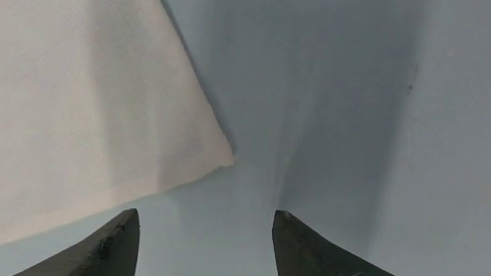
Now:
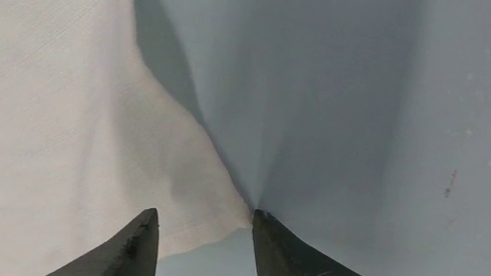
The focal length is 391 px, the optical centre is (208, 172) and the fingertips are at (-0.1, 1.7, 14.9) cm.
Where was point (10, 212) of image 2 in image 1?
out of view
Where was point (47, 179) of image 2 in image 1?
[13, 116]
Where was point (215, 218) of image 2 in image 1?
[196, 155]
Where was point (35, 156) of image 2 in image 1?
out of view
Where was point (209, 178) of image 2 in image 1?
[193, 113]
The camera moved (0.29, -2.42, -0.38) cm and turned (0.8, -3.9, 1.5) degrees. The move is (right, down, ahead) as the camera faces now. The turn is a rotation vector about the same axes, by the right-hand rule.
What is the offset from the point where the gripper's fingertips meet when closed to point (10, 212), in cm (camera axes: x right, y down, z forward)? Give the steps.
In image 1: out of view, so can't triangulate
Depth by eye ≈ 22.3 cm
Right of the camera = (x - centre x) · depth / focal length = (10 - 208) · 22.3 / 391 = -11.3 cm
Down from the camera = (y - centre y) · depth / focal length = (212 - 172) · 22.3 / 391 = 2.3 cm
Offset = (right, down, depth) - fingertips = (-11.3, 2.3, 22.3) - (-0.1, 1.7, 14.9) = (-11.2, 0.6, 7.4) cm
Would the fingertips close on that exact spot? no
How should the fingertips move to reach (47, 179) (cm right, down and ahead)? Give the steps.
In image 1: (13, 116)
Lens distortion: small
Without the rotation = (13, 116) rotated by (-0.8, 3.9, -1.5) degrees = (44, 128)
Parallax in y = 128 - 179 = -51 px
Pixels from centre = 128 - 172 = -44 px
Depth = (focal length · move down - pixels from centre · move ahead) / parallax = (391 · (-2.42) - (-44) · (-0.38)) / (-51) = (-946.22 - 16.72) / (-51) = -962.94 / (-51) = 18.9 cm
Right of the camera = (x - centre x) · depth / focal length = (47 - 208) · 18.9 / 391 = -7.8 cm
Down from the camera = (y - centre y) · depth / focal length = (179 - 172) · 18.9 / 391 = 0.3 cm
Offset = (right, down, depth) - fingertips = (-7.8, 0.3, 18.9) - (-0.1, 1.7, 14.9) = (-7.7, -1.4, 4.0) cm
Would the fingertips close on that exact spot? no
